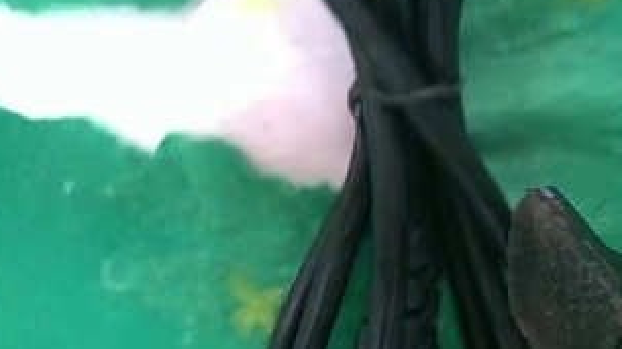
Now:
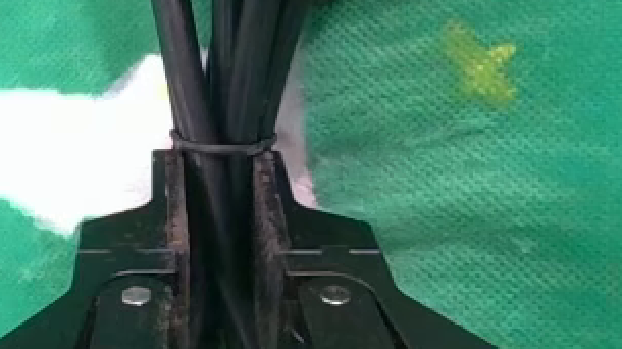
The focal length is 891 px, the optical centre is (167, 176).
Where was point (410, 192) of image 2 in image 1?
[499, 98]
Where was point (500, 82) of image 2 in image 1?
out of view
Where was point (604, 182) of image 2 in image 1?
out of view
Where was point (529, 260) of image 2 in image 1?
out of view
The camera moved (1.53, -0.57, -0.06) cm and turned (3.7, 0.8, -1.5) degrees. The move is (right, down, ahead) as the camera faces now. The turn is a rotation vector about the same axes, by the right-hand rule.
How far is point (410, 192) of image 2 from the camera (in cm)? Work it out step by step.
In image 1: (499, 98)
Lens distortion: small
With the camera's turn undone = (499, 98) rotated by (-3.7, -0.8, 1.5) degrees = (485, 164)
Shift in x = 485 - 410 = 75 px
Pixels from centre = 485 - 167 = 318 px
Depth = (focal length · move right - pixels from centre · move ahead) / shift = (891 · 1.53 - 318 · (-0.06)) / 75 = (1363.23 - (-19.08)) / 75 = 1382.31 / 75 = 18.4 cm
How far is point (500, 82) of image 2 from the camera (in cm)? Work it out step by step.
In image 1: out of view, so can't triangulate
Depth by eye ≈ 17.1 cm
